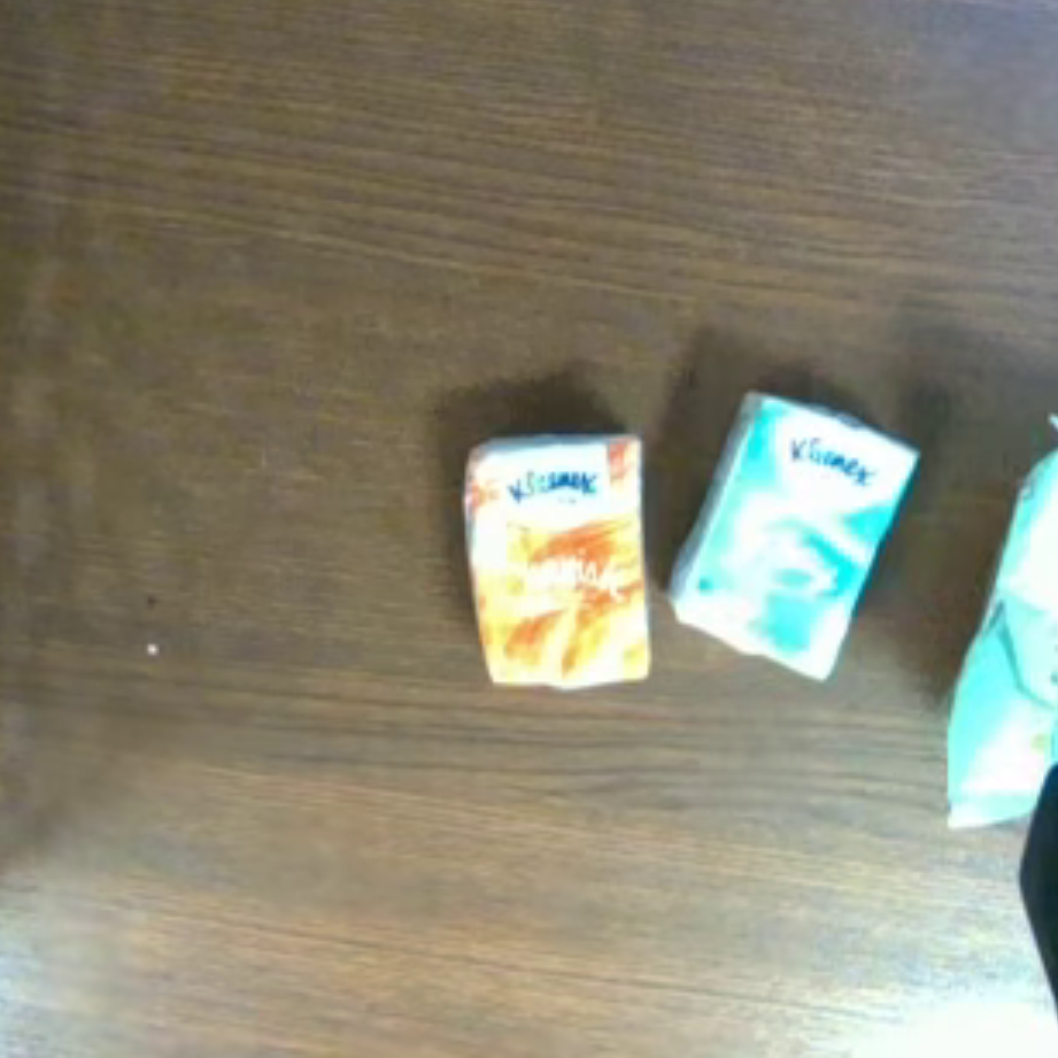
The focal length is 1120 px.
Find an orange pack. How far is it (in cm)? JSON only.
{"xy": [553, 487], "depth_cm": 34.4}
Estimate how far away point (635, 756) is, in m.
0.38
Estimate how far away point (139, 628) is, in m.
0.38
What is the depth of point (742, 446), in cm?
34.2
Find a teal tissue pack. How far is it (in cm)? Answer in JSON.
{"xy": [811, 473], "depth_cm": 33.8}
